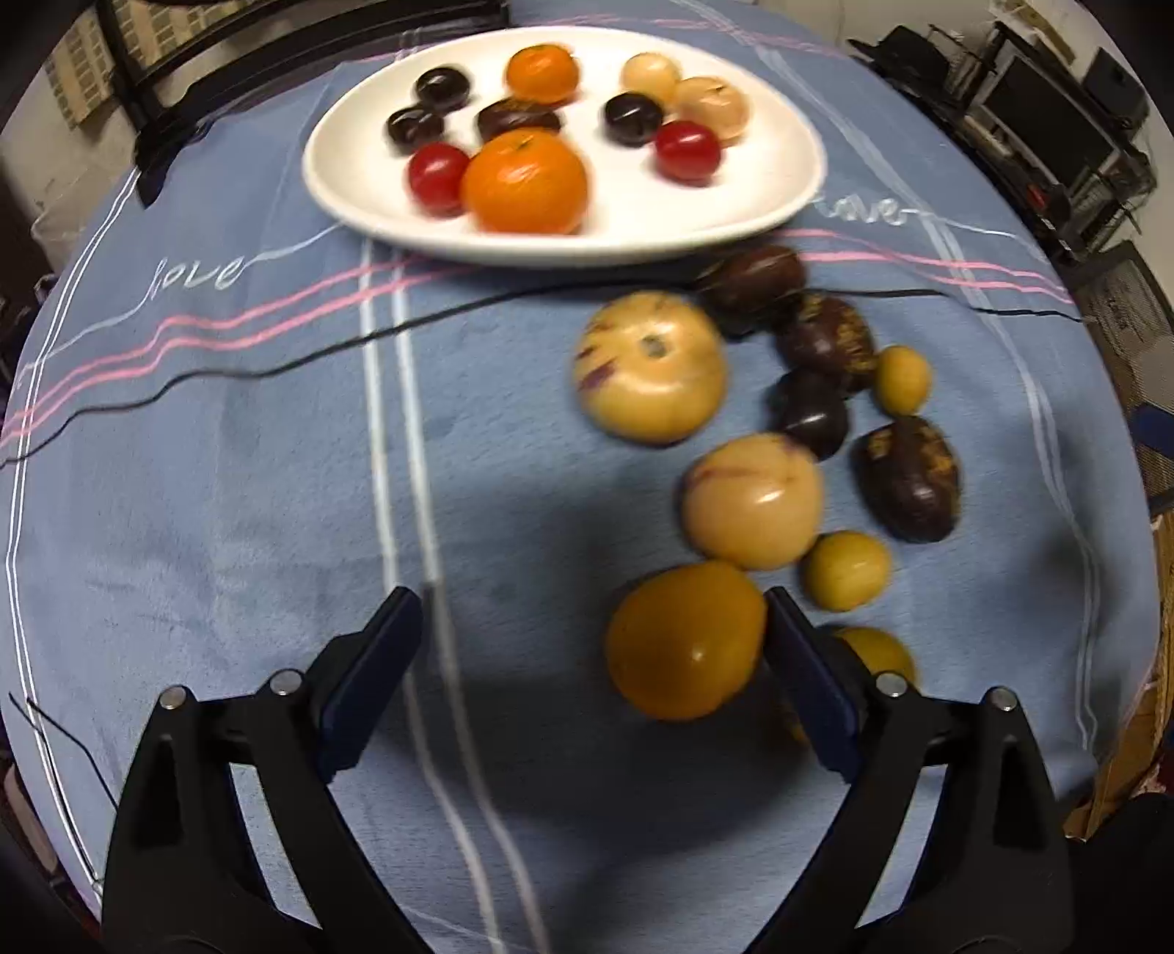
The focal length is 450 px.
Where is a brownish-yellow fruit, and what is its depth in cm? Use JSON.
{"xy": [752, 501], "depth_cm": 11.1}
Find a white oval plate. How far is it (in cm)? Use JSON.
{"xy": [642, 216], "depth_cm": 16.6}
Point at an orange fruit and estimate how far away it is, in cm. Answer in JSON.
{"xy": [556, 81], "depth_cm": 17.9}
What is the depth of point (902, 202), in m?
0.196
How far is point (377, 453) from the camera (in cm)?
13.6
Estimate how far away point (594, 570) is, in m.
0.128
